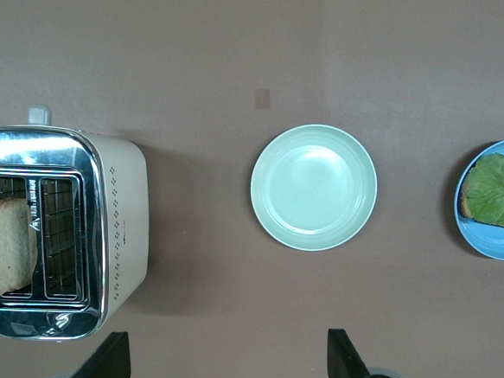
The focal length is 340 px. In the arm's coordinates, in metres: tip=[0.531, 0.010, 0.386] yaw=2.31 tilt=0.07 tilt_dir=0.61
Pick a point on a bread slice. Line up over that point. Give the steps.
Bread slice: at (3, 238)
Where the gripper would land: (247, 212)
Offset right in the picture ≈ -0.259 m
Offset up in the picture ≈ 0.008 m, after correcting for the viewing angle (in raw pixels, the point is below the landing spot)
Picture right, in the arm's axes = (cos(yaw), sin(yaw)) = (cos(2.31), sin(2.31)) = (-0.674, 0.739)
Picture up, in the arm's axes = (-sin(yaw), cos(yaw)) = (-0.739, -0.674)
Move = offset right · picture right + offset up · picture up = -0.259 · (-0.674, 0.739) + 0.008 · (-0.739, -0.674) = (0.169, -0.197) m
Target = tip + move = (0.531, 0.010) + (0.169, -0.197) = (0.700, -0.187) m
Distance to move = √(0.169² + (-0.197)²) = 0.260 m
Lined up before the move (within 0.02 m)? 0.260 ≥ 0.02, so no
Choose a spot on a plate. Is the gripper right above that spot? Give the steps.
Plate: at (313, 179)
Where the gripper would land: (247, 212)
Offset right in the picture ≈ 0.107 m
Offset up in the picture ≈ 0.052 m
Picture right, in the arm's axes = (cos(yaw), sin(yaw)) = (cos(2.31), sin(2.31)) = (-0.674, 0.739)
Picture up, in the arm's axes = (-sin(yaw), cos(yaw)) = (-0.739, -0.674)
Move = offset right · picture right + offset up · picture up = 0.107 · (-0.674, 0.739) + 0.052 · (-0.739, -0.674) = (-0.111, 0.044) m
Target = tip + move = (0.531, 0.010) + (-0.111, 0.044) = (0.420, 0.054) m
Distance to move = √((-0.111)² + 0.044²) = 0.119 m
Lined up (within 0.02 m)? 0.119 ≥ 0.02, so no
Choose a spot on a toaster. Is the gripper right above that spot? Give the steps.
Toaster: at (80, 181)
Where the gripper would land: (247, 212)
Offset right in the picture ≈ -0.179 m
Offset up in the picture ≈ 0.067 m
Picture right, in the arm's axes = (cos(yaw), sin(yaw)) = (cos(2.31), sin(2.31)) = (-0.674, 0.739)
Picture up, in the arm's axes = (-sin(yaw), cos(yaw)) = (-0.739, -0.674)
Move = offset right · picture right + offset up · picture up = -0.179 · (-0.674, 0.739) + 0.067 · (-0.739, -0.674) = (0.071, -0.177) m
Target = tip + move = (0.531, 0.010) + (0.071, -0.177) = (0.602, -0.167) m
Distance to move = √(0.071² + (-0.177)²) = 0.191 m
Lined up (within 0.02 m)? 0.191 ≥ 0.02, so no
